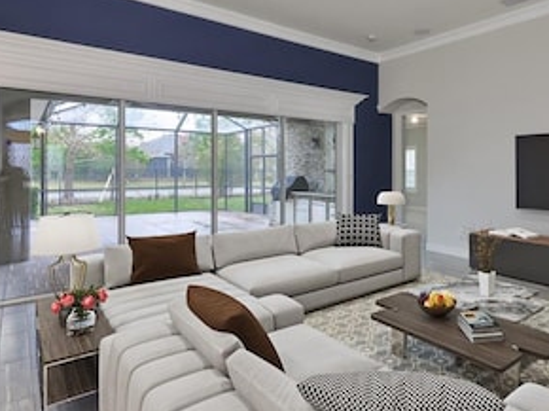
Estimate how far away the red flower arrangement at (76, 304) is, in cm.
236.1
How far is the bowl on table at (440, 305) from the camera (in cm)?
268.6
